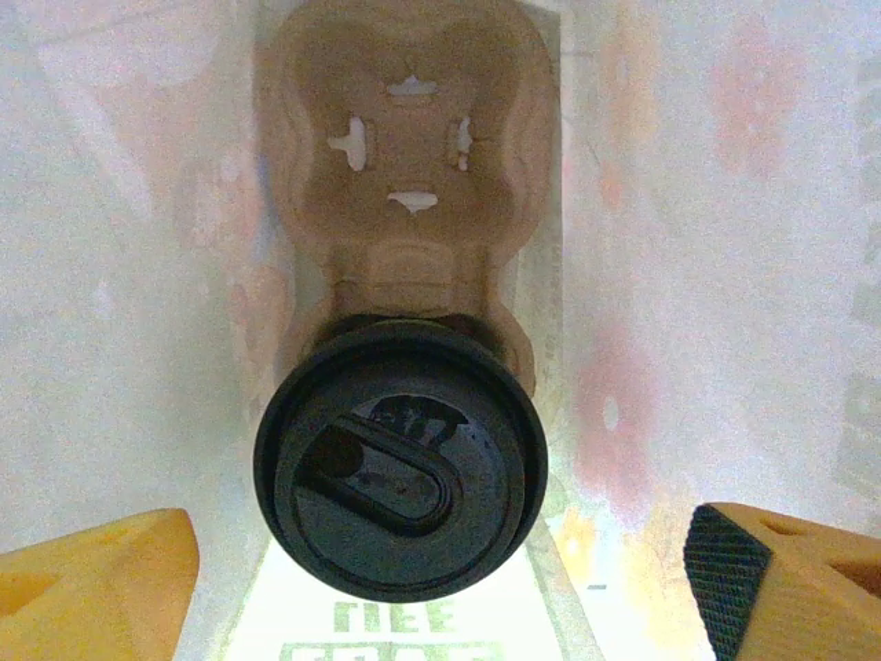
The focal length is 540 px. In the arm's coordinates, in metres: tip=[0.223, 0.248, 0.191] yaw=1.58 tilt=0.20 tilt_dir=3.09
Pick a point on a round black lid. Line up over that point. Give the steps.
Round black lid: at (402, 450)
Where the gripper would land: (438, 409)
Offset right in the picture ≈ -0.010 m
Offset up in the picture ≈ -0.013 m
Picture right, in the arm's axes = (cos(yaw), sin(yaw)) = (cos(1.58), sin(1.58)) = (-0.009, 1.000)
Picture up, in the arm's axes = (-sin(yaw), cos(yaw)) = (-1.000, -0.009)
Move = offset right × picture right + offset up × picture up = -0.010 × (-0.009, 1.000) + (-0.013) × (-1.000, -0.009) = (0.013, -0.010) m
New position = tip + move = (0.223, 0.248) + (0.013, -0.010) = (0.236, 0.238) m
Length of the move = √(0.013² + (-0.010)²) = 0.016 m
Lined up before moving (within 0.02 m)? 0.016 < 0.02, so yes
